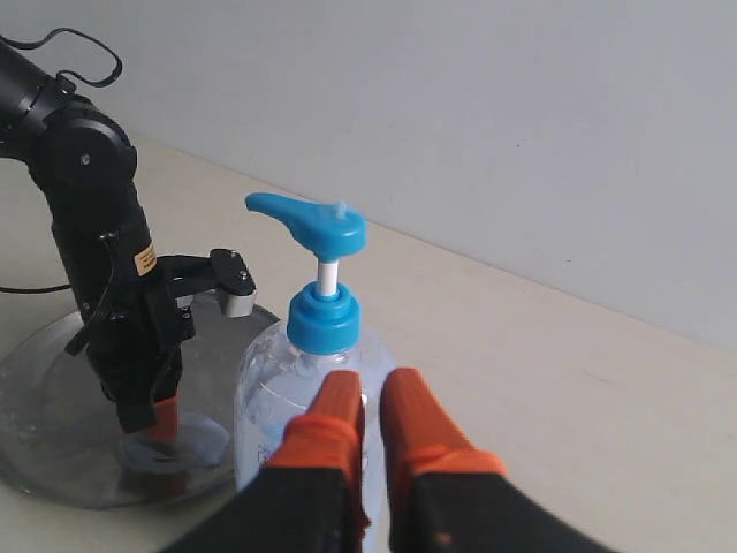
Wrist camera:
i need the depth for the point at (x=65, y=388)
approximately 19.4 inches
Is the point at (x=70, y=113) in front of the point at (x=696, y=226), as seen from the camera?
yes
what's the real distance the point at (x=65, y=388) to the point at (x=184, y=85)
approximately 22.1 inches
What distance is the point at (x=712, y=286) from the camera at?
approximately 24.3 inches
